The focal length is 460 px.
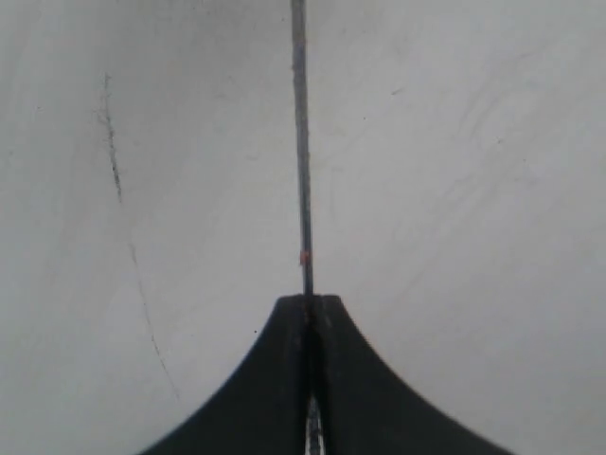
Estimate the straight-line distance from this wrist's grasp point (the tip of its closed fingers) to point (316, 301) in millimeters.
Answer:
13

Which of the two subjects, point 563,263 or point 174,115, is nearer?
point 563,263

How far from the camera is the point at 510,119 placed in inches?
7.07

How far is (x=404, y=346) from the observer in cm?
23.3

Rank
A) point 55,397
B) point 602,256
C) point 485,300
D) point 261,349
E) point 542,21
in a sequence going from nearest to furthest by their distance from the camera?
point 261,349
point 542,21
point 602,256
point 485,300
point 55,397

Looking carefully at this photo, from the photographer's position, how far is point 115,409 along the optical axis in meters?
0.321

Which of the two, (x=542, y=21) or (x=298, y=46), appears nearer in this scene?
(x=542, y=21)

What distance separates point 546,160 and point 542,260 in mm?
43

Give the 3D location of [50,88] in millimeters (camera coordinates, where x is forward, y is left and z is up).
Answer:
(234, 125, 58)

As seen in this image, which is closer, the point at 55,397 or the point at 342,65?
the point at 342,65

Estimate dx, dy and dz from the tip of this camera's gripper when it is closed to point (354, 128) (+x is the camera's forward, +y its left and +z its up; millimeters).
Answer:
(78, -21, 65)

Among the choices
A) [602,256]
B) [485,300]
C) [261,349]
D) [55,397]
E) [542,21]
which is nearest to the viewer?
[261,349]

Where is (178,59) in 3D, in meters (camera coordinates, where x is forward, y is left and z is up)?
(0.209, 0.055, 0.065)

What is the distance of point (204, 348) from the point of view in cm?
27.5

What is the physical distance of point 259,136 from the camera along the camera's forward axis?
0.695 feet

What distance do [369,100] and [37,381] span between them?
0.308 m

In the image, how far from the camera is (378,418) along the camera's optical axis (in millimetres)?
66

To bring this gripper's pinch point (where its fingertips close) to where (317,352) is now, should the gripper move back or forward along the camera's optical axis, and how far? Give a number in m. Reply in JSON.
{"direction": "back", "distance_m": 0.022}

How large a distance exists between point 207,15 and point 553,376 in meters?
0.222

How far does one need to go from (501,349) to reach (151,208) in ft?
0.608

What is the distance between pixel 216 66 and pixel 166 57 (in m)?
0.025

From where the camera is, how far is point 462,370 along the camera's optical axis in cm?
22.9

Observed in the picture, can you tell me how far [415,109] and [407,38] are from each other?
27 mm

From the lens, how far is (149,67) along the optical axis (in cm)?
21.4

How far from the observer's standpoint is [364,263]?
222 millimetres

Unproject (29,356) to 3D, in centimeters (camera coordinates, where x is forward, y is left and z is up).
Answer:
(32.6, 18.8, -10.4)

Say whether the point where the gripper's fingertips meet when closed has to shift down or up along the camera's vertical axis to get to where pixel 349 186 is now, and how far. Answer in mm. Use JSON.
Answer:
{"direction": "up", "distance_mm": 41}
